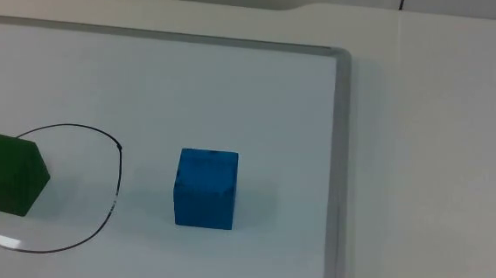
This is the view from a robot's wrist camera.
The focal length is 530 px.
how wide is the blue cube at (205, 188), more than 3 cm? Answer: yes
Compute the depth of the green cube at (3, 174) in camera coordinates. Give it in cm. Answer: 44.8 cm, roughly.
